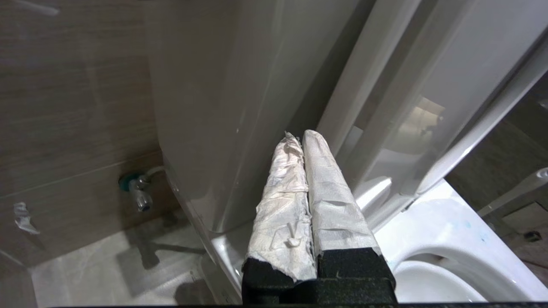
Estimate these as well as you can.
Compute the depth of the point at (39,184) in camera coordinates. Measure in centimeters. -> Approx. 44 centimeters
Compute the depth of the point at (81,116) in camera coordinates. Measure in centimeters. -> Approx. 39 centimeters
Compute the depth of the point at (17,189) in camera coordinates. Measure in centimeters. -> Approx. 42 centimeters
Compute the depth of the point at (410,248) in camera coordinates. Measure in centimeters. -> Approx. 35 centimeters
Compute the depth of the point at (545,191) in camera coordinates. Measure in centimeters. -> Approx. 62 centimeters
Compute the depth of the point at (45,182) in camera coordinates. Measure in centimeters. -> Approx. 44 centimeters
